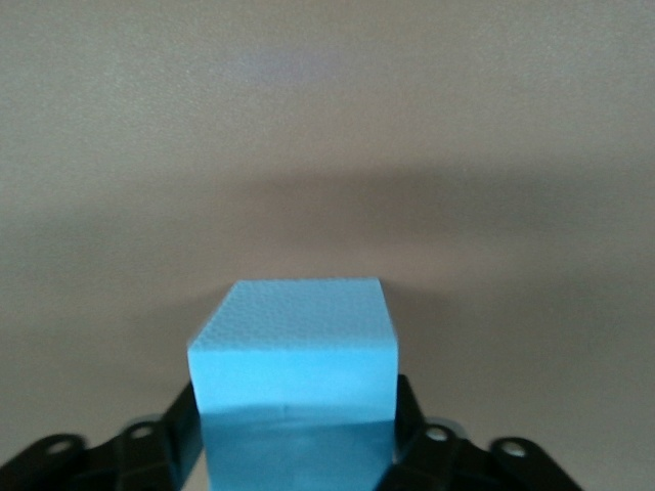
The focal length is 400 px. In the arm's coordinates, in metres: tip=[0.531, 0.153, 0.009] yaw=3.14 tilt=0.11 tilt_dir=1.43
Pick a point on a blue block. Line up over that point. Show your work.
Blue block: at (295, 353)
Going straight down, the gripper lands at: (303, 391)
Gap right in the image ≈ 0.001 m
Gap up in the image ≈ 0.039 m
Image right, in the arm's axes = (cos(yaw), sin(yaw)) = (cos(3.14), sin(3.14)) = (-1.000, 0.002)
Image up, in the arm's axes = (-sin(yaw), cos(yaw)) = (-0.002, -1.000)
Move = gap right * image right + gap up * image up = 0.001 * (-1.000, 0.002) + 0.039 * (-0.002, -1.000) = (-0.001, -0.039) m
Target = tip + move = (0.531, 0.153) + (-0.001, -0.039) = (0.530, 0.114) m
Length of the move = sqrt((-0.001)^2 + (-0.039)^2) = 0.039 m
Lined up to begin with (within 0.02 m)? 0.039 >= 0.02, so no
